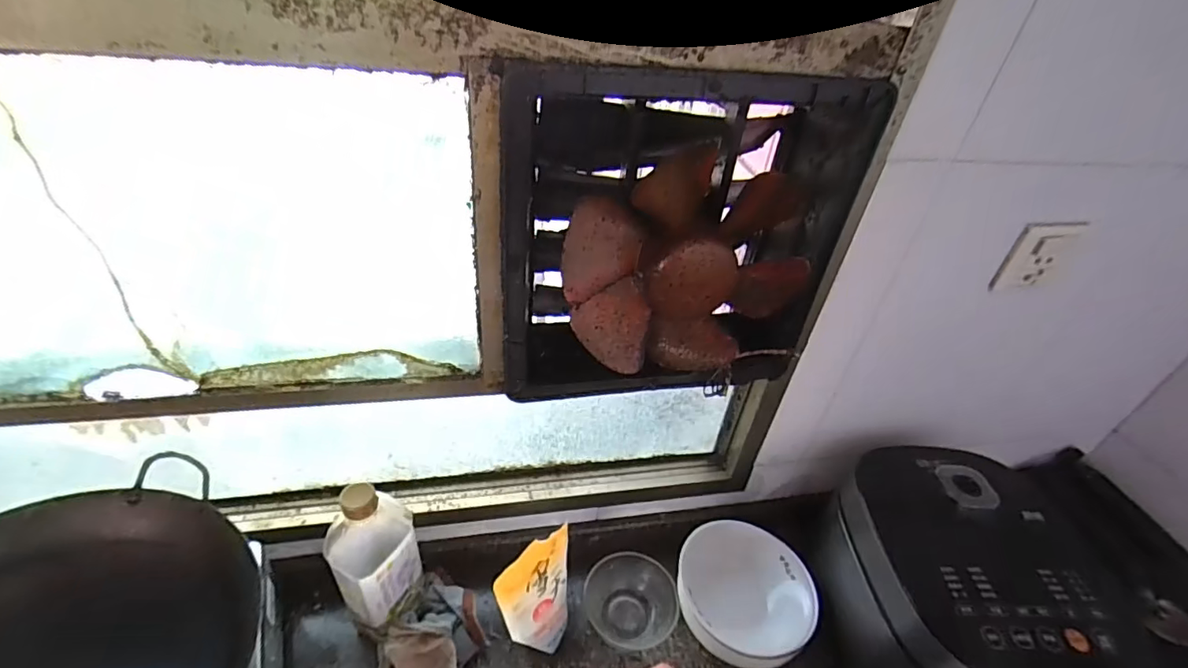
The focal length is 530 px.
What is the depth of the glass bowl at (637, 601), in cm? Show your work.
Edge pixels: (629, 551), (629, 651)
Real span ≈ 13.5 cm
Span in the image = 651 - 551 = 100 px
Distance = focal length * real span / span in the image = 530 * 13.5 / 100 = 71.5 cm
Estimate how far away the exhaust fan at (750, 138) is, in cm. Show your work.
Edge pixels: (501, 103), (895, 103)
Real span ≈ 38.9 cm
Span in the image = 895 - 501 = 394 px
Distance = focal length * real span / span in the image = 530 * 38.9 / 394 = 52.3 cm
